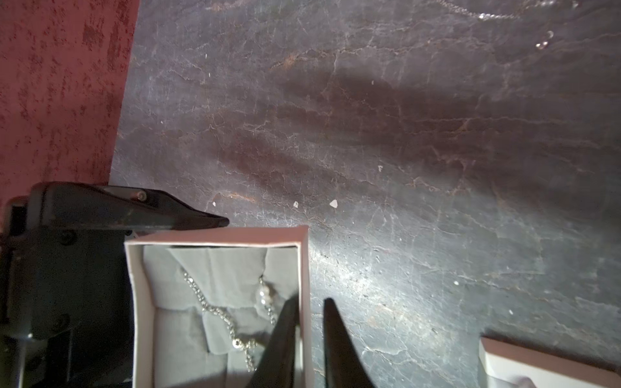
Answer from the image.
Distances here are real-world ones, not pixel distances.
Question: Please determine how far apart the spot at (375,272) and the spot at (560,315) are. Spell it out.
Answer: Five inches.

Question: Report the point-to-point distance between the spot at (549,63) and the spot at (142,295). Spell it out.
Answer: Eleven inches.

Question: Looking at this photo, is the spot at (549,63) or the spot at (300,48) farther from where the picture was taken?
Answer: The spot at (300,48).

